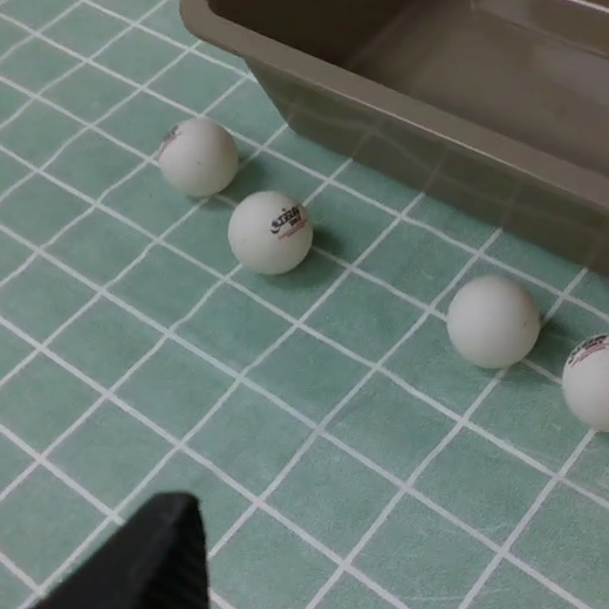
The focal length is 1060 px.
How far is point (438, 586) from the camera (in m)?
0.363
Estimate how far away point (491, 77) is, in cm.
47.8
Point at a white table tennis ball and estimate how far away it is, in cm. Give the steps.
Location: (493, 321)
Edges: (454, 299), (532, 346)
Span in the image = √((532 − 454)² + (346 − 299)²) = 91 px
Physical span ≈ 3.4 cm
Depth = focal length × physical span / span in the image = 1060 × 3.4 / 91 = 39.6 cm
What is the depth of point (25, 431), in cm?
41.6
